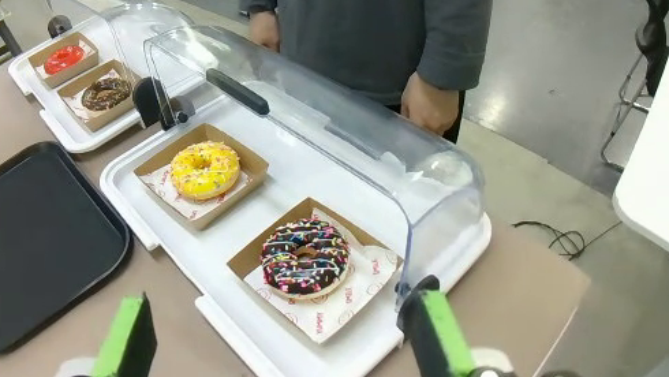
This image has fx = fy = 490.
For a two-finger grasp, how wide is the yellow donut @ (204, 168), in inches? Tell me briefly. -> A grasp on the yellow donut @ (204, 168) requires a jaw opening of about 3.5 in.
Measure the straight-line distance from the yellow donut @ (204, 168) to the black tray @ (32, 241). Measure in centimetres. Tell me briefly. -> From the yellow donut @ (204, 168) to the black tray @ (32, 241) it is 26.9 cm.
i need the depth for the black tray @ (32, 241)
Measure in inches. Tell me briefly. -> The estimated depth of the black tray @ (32, 241) from the camera is 24.9 in.
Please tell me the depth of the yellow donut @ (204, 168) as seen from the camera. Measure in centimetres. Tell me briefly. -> The yellow donut @ (204, 168) lies at roughly 63.9 cm from the camera.
